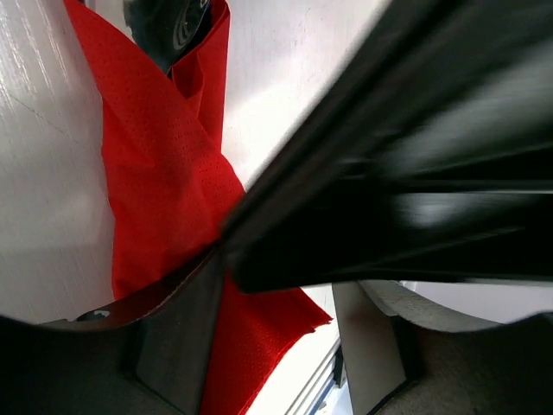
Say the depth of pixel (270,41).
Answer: ~15 centimeters
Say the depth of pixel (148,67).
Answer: ~10 centimeters
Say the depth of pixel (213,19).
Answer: ~12 centimeters
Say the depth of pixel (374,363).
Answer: ~8 centimeters
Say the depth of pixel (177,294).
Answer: ~9 centimeters
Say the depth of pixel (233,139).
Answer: ~15 centimeters
